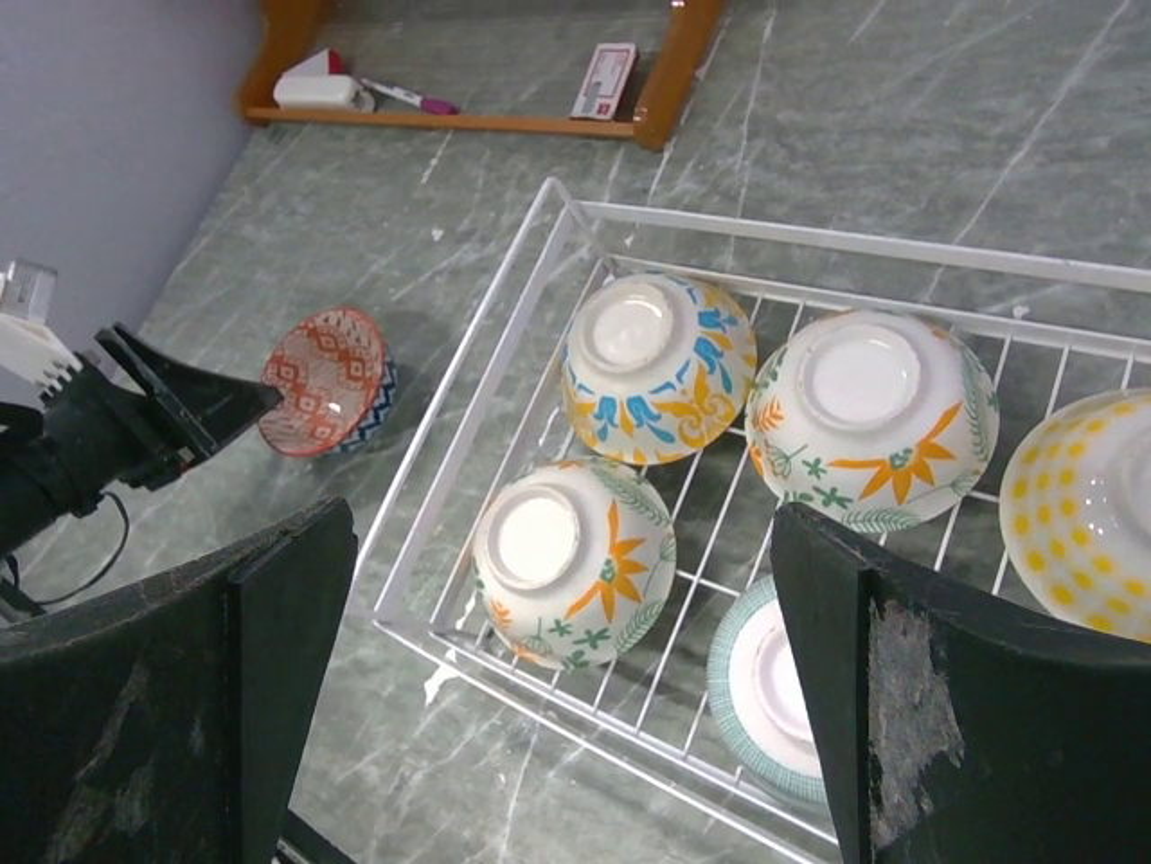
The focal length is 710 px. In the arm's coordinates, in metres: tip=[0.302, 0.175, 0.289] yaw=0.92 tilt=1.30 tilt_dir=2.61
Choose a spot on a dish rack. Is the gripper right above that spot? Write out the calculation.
Dish rack: at (637, 710)
Going straight down, the gripper lands at: (750, 619)
Gap right in the picture ≈ -0.085 m
Gap up in the picture ≈ -0.037 m
Picture right, in the arm's axes = (cos(yaw), sin(yaw)) = (cos(0.92), sin(0.92)) = (0.606, 0.796)
Picture up, in the arm's axes = (-sin(yaw), cos(yaw)) = (-0.796, 0.606)
Move = gap right · picture right + gap up · picture up = -0.085 · (0.606, 0.796) + (-0.037) · (-0.796, 0.606) = (-0.022, -0.090) m
Goal = tip + move = (0.302, 0.175) + (-0.022, -0.090) = (0.280, 0.085) m
Length of the move = √((-0.022)² + (-0.090)²) = 0.093 m
Lined up (within 0.02 m)? 0.093 ≥ 0.02, so no
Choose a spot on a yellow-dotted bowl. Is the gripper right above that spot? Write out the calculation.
Yellow-dotted bowl: at (1076, 481)
Going straight down, the gripper lands at: (750, 619)
Gap right in the picture ≈ 0.134 m
Gap up in the picture ≈ 0.047 m
Picture right, in the arm's axes = (cos(yaw), sin(yaw)) = (cos(0.92), sin(0.92)) = (0.606, 0.796)
Picture up, in the arm's axes = (-sin(yaw), cos(yaw)) = (-0.796, 0.606)
Move = gap right · picture right + gap up · picture up = 0.134 · (0.606, 0.796) + 0.047 · (-0.796, 0.606) = (0.044, 0.135) m
Goal = tip + move = (0.302, 0.175) + (0.044, 0.135) = (0.346, 0.310) m
Length of the move = √(0.044² + 0.135²) = 0.142 m
Lined up (within 0.02 m)? 0.142 ≥ 0.02, so no
